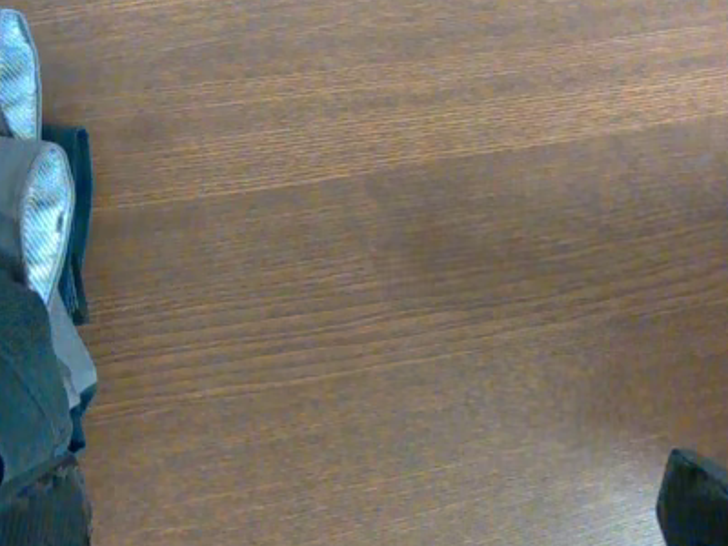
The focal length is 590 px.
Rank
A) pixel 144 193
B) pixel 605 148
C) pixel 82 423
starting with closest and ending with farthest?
1. pixel 82 423
2. pixel 144 193
3. pixel 605 148

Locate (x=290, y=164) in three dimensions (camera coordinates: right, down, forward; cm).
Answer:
(-4.0, -5.8, 32.1)

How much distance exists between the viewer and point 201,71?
32.9 cm

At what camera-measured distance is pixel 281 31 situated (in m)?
0.337

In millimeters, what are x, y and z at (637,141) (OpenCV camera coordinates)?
(158, -76, 336)

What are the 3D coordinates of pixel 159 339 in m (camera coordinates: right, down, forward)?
(-0.102, 0.033, 0.298)

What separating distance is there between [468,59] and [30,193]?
0.781 feet

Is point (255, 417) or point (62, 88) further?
point (62, 88)

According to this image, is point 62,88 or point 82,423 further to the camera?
point 62,88

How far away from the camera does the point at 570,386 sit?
304 mm

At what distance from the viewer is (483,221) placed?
0.320m

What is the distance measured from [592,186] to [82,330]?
11.05 inches

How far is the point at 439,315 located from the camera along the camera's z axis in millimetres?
308

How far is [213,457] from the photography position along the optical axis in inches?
11.30

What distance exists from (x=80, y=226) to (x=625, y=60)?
0.317 meters

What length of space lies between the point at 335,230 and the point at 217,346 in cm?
8.5

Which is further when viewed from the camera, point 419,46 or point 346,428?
point 419,46

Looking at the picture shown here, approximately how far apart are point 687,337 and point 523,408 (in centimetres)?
10.0

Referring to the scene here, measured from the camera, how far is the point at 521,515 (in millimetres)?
289

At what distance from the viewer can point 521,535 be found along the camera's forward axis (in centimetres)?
28.7

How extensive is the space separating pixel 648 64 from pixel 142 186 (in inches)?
11.77

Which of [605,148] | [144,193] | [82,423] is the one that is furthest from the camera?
[605,148]

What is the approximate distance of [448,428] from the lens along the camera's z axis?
0.296 meters
